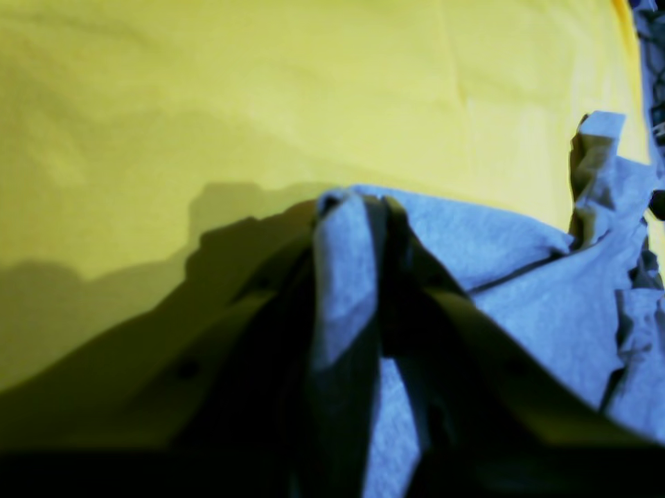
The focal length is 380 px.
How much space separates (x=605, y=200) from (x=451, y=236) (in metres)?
0.231

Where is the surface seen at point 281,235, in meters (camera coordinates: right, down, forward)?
(-0.018, -0.005, 0.139)

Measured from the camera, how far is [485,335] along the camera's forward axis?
2.79 inches

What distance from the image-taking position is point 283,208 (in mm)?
140

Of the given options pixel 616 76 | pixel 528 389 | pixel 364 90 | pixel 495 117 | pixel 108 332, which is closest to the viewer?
pixel 528 389

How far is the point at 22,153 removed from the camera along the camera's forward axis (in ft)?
0.322

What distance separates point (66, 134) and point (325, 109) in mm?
92

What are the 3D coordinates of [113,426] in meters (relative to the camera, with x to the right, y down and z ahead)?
(-0.032, 0.026, 0.056)

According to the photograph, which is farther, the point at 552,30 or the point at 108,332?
the point at 552,30

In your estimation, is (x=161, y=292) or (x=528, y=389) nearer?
(x=528, y=389)

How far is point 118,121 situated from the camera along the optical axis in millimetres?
112

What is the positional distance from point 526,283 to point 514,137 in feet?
0.365

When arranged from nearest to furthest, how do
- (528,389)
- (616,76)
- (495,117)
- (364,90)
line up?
(528,389) < (364,90) < (495,117) < (616,76)

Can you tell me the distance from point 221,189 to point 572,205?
304 millimetres

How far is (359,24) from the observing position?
17.8 cm

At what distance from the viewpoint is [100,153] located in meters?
0.109

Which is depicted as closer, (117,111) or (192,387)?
(192,387)

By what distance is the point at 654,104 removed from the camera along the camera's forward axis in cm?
75.1

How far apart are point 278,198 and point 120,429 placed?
97 millimetres

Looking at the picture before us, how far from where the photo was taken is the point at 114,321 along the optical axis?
0.105 m

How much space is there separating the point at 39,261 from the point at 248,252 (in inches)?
2.20

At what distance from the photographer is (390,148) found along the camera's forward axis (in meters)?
0.180

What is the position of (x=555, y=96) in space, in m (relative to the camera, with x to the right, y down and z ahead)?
(0.199, -0.136, 0.327)
